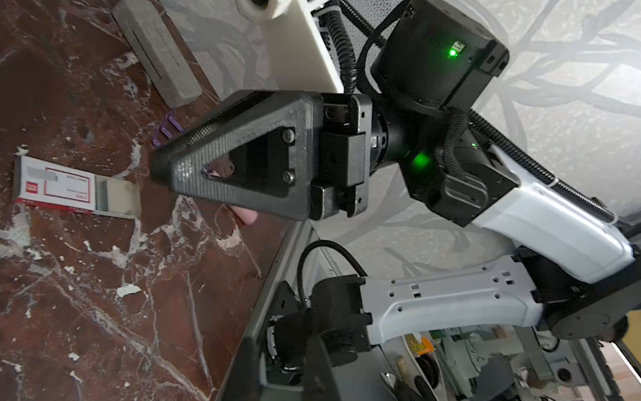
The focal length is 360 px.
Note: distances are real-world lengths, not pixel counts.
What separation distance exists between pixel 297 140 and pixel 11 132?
295 mm

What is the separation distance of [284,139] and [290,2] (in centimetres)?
6.8

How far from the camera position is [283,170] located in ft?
0.642

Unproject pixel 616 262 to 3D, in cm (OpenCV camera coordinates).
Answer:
(27.5, 5.1, 37.6)

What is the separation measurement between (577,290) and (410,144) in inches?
10.59

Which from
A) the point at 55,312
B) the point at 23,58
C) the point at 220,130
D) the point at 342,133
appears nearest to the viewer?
the point at 220,130

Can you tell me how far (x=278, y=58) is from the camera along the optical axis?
206 millimetres

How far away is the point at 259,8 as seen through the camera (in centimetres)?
18.8

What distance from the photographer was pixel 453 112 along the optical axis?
259mm

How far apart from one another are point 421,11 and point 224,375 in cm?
40.9

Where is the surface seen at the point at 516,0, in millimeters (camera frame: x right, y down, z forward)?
(324, -315, 601)

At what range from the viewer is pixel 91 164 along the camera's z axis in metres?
0.365

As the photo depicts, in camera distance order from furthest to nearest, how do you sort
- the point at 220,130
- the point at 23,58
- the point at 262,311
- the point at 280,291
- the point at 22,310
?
the point at 280,291 → the point at 262,311 → the point at 23,58 → the point at 22,310 → the point at 220,130

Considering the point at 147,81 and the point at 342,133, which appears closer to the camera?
the point at 342,133

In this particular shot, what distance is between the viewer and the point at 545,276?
0.443m

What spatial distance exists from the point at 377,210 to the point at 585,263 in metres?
0.429

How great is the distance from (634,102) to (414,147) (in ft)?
1.950

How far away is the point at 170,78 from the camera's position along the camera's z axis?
493mm

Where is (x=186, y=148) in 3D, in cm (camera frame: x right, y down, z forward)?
(-6.4, -2.3, 16.2)

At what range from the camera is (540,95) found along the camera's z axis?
65.8 centimetres

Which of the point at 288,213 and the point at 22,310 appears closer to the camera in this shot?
the point at 288,213

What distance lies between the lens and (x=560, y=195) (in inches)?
13.61

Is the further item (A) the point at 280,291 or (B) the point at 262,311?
(A) the point at 280,291
